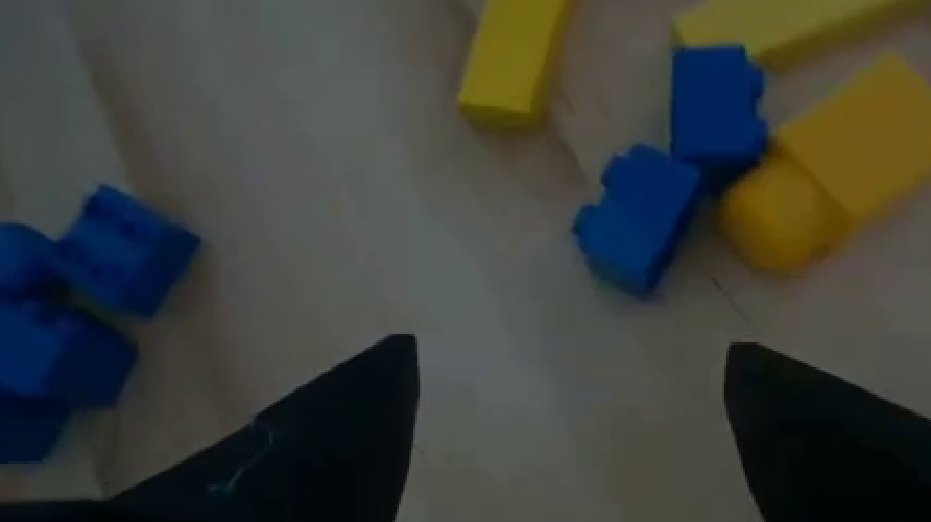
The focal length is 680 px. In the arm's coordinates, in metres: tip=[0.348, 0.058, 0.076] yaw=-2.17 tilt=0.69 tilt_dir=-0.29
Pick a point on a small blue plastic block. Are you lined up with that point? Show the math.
Small blue plastic block: at (122, 251)
Spot straight below the gripper: (630, 397)
Error right in the picture ≈ -0.157 m
Error up in the picture ≈ 0.045 m
Picture right, in the arm's axes = (cos(yaw), sin(yaw)) = (cos(-2.17), sin(-2.17)) = (-0.564, -0.826)
Picture up, in the arm's axes = (-sin(yaw), cos(yaw)) = (0.826, -0.564)
Move = error right × picture right + error up × picture up = -0.157 × (-0.564, -0.826) + 0.045 × (0.826, -0.564) = (0.126, 0.104) m
Goal = tip + move = (0.348, 0.058) + (0.126, 0.104) = (0.474, 0.162) m
Length of the move = √(0.126² + 0.104²) = 0.163 m
Lined up (within 0.02 m)? 0.163 ≥ 0.02, so no
